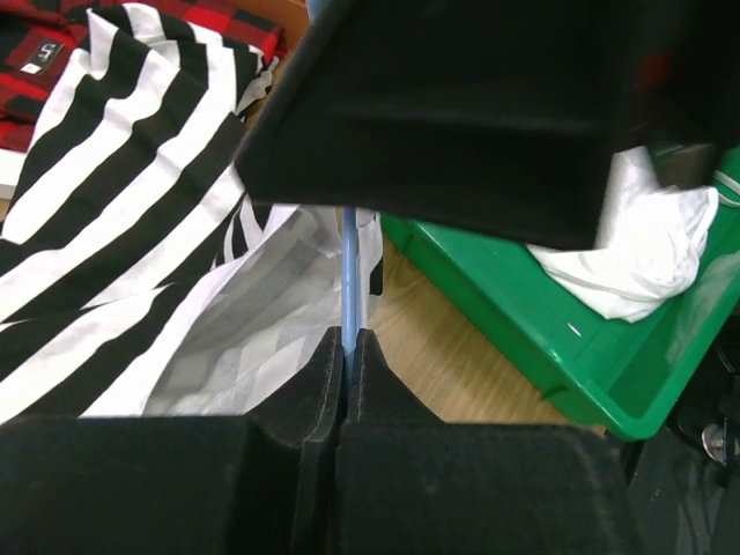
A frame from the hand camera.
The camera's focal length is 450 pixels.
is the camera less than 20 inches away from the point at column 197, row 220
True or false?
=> True
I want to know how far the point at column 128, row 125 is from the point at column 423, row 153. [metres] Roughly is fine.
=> 0.26 metres
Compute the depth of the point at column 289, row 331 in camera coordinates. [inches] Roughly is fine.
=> 11 inches
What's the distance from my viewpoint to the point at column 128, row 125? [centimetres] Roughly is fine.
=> 28 centimetres
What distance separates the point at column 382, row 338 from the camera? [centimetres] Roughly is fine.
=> 33 centimetres
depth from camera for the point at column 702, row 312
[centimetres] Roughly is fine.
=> 33 centimetres
